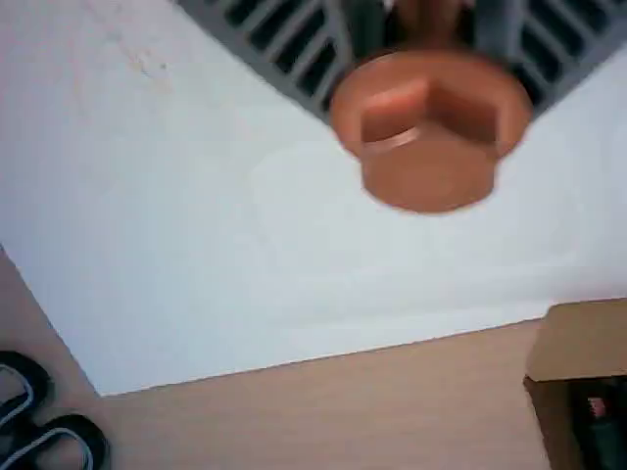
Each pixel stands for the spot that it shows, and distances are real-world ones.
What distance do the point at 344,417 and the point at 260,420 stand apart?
50mm

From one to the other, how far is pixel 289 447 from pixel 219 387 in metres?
0.052

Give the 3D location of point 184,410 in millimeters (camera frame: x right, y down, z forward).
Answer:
(-64, 98, 242)

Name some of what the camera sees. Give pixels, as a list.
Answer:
- cardboard box (577,340)
- bolt (428,127)

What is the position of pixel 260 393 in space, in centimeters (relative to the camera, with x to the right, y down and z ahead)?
(-2.5, 9.4, 25.8)

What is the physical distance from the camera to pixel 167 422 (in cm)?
23.7

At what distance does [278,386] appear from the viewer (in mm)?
262

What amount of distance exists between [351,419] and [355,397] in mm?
14

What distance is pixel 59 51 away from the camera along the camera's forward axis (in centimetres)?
20.0

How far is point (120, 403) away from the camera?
9.18 inches

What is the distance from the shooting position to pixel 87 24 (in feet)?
0.625

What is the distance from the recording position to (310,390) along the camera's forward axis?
26.4cm

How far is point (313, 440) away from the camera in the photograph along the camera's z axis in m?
0.258

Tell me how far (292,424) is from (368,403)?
1.82 inches

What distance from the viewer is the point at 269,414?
0.836 ft
